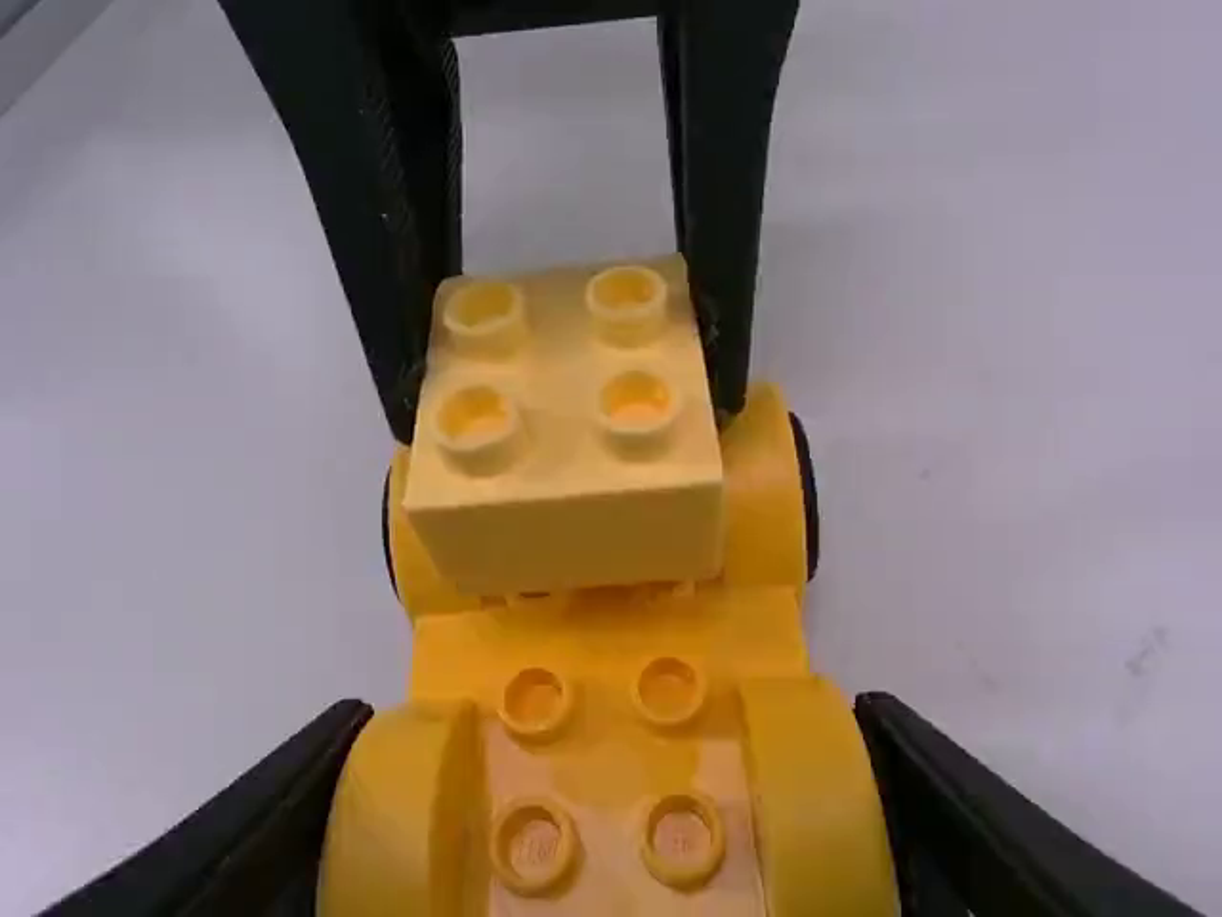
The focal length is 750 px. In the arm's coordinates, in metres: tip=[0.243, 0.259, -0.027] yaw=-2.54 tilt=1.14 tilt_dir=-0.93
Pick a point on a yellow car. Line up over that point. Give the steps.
Yellow car: pixel (602, 640)
Spot straight below the gripper: (618, 741)
Offset right in the picture ≈ -0.001 m
Offset up in the picture ≈ 0.011 m
Picture right, in the arm's axes = (cos(yaw), sin(yaw)) = (cos(-2.54), sin(-2.54)) = (-0.824, -0.566)
Picture up, in the arm's axes = (-sin(yaw), cos(yaw)) = (0.566, -0.824)
Move = offset right · picture right + offset up · picture up = -0.001 · (-0.824, -0.566) + 0.011 · (0.566, -0.824) = (0.007, -0.008) m
New position = tip + move = (0.243, 0.259) + (0.007, -0.008) = (0.250, 0.251) m
Distance to move = √(0.007² + (-0.008)²) = 0.011 m
Lined up before moving (within 0.02 m)? 0.011 < 0.02, so yes
